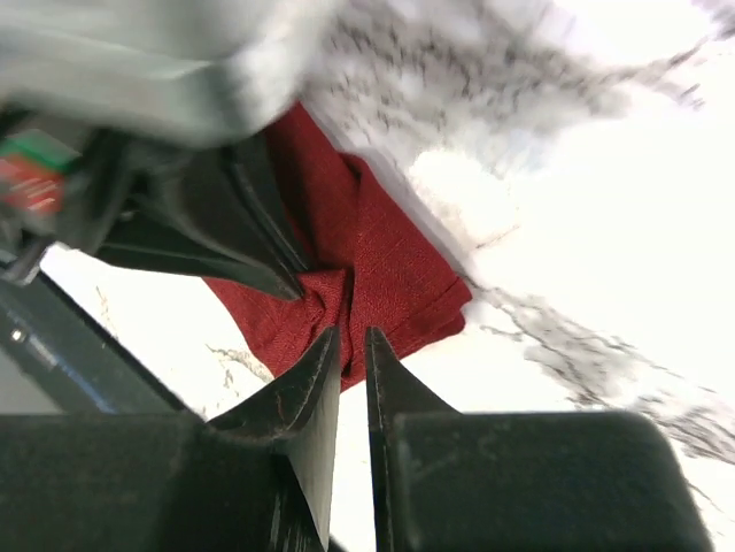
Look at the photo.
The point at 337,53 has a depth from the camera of 17 centimetres.
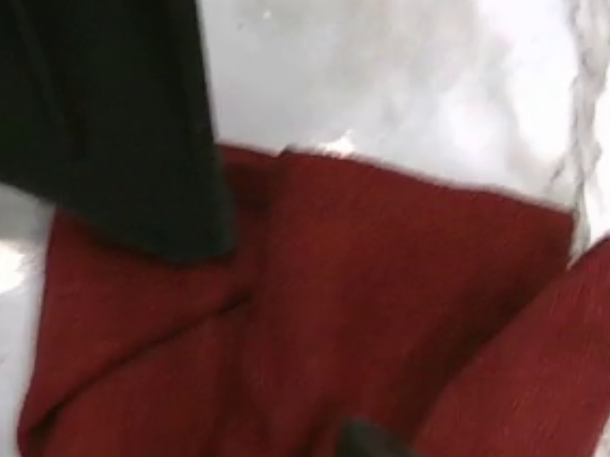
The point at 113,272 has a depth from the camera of 17 centimetres.
